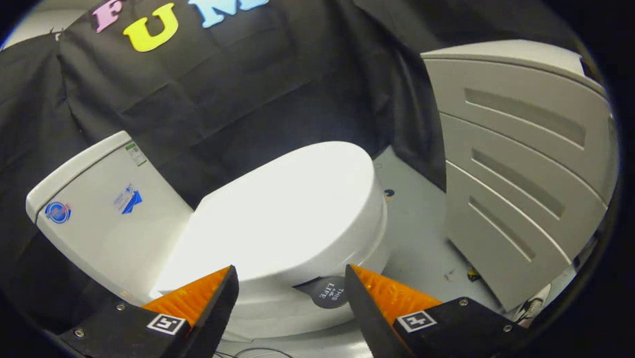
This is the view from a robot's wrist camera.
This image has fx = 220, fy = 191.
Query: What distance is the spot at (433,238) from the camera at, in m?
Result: 0.687 m.
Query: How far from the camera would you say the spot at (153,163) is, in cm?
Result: 94.7 cm.
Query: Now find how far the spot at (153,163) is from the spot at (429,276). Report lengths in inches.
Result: 53.9 in.
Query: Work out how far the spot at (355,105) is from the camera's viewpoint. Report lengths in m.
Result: 1.138 m.
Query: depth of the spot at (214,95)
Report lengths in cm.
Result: 92.1 cm.
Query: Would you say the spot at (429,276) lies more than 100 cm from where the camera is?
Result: No.
